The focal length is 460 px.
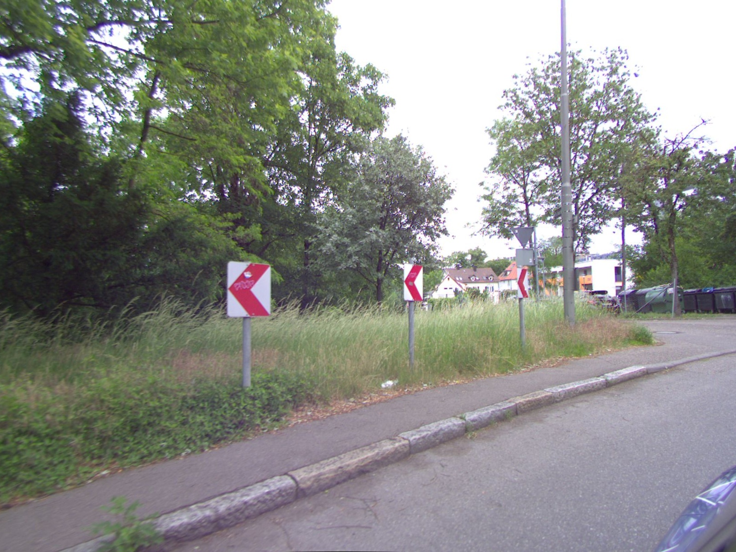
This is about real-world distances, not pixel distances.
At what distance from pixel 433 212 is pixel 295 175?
11.0 meters

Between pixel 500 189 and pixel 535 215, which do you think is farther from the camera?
pixel 535 215

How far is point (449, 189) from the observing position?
14550 mm

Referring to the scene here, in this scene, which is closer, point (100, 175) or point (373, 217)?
point (100, 175)

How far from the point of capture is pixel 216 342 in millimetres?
6281

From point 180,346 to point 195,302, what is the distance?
44.2 ft

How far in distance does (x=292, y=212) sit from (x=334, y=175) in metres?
2.11

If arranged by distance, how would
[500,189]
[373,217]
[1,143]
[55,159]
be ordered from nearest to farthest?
[55,159] < [1,143] < [373,217] < [500,189]

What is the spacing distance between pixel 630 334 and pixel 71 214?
10.8m

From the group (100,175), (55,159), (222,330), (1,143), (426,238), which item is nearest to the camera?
(222,330)

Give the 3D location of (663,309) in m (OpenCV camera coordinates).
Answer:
(14.69, 1.59, 23.61)

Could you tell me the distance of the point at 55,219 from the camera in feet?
22.4

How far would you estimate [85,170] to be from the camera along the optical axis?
8350 mm

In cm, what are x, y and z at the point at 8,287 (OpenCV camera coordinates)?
(-603, 19, 735)

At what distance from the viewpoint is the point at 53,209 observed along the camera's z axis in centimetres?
641

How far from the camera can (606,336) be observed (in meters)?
9.48

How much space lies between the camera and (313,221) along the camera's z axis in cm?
1660

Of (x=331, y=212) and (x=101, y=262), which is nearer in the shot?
(x=101, y=262)

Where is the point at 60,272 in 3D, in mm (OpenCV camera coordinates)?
(-5201, -54, 7466)

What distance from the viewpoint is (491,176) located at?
35032 mm

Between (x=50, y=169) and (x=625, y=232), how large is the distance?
135 ft

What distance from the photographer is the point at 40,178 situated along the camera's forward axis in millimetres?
7042

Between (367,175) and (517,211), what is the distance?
26.8 m
